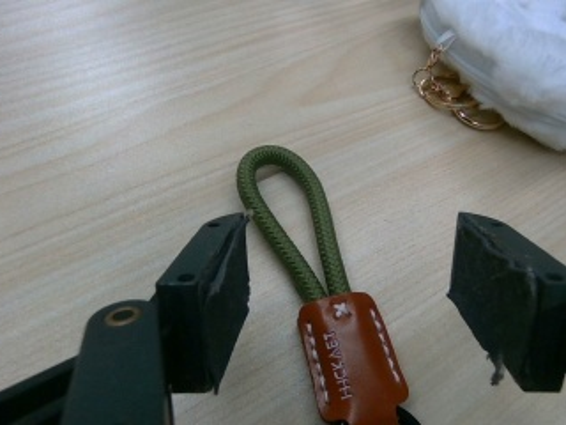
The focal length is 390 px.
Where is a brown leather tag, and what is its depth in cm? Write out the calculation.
Pixel: (354, 370)
Opposite edges: (312, 373), (394, 353)
Size in pixels = √((394 - 312)² + (373 - 353)²) = 84 px
True size ≈ 2.4 cm
Distance from the camera = focal length × true size / size in pixels = 390 × 2.4 / 84 = 11.1 cm
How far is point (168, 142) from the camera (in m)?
0.15
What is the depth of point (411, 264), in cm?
13.7
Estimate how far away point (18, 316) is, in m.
0.11
